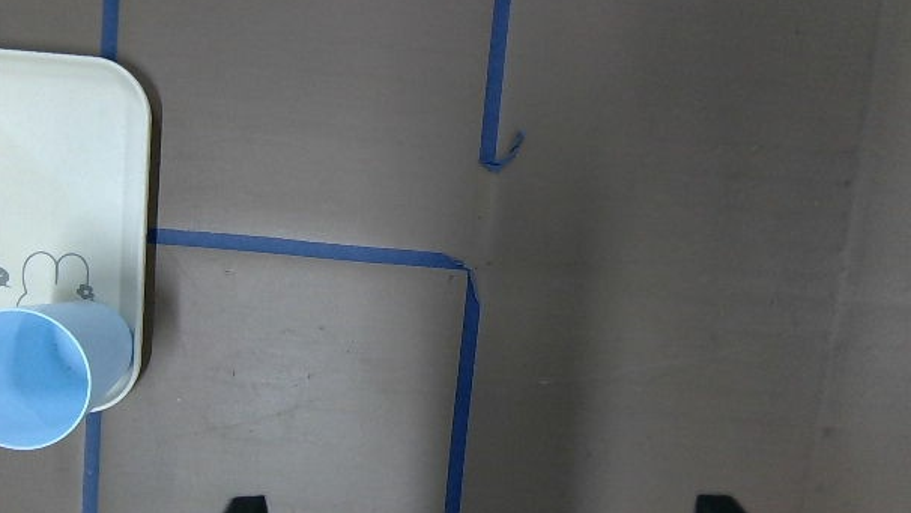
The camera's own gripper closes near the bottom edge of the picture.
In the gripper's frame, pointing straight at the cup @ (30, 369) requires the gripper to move down.
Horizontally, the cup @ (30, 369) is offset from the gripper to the left.
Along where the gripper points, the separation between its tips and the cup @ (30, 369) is 26.1 cm.
